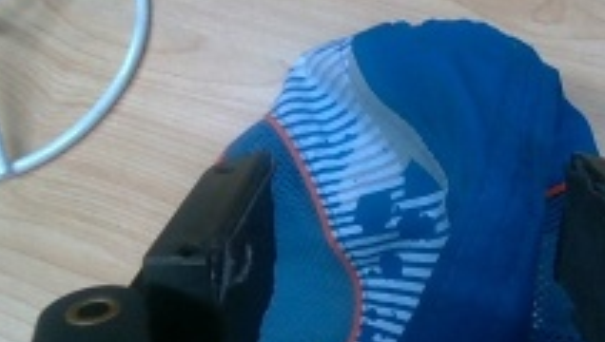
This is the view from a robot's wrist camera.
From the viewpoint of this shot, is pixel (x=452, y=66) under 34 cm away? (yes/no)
yes
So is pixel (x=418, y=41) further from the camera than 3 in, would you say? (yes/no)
yes
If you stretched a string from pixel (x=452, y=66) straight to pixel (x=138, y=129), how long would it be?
15.4 cm
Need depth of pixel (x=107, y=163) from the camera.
25.7 cm
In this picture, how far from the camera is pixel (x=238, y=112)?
25.2 cm
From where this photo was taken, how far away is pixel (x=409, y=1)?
25.3 cm
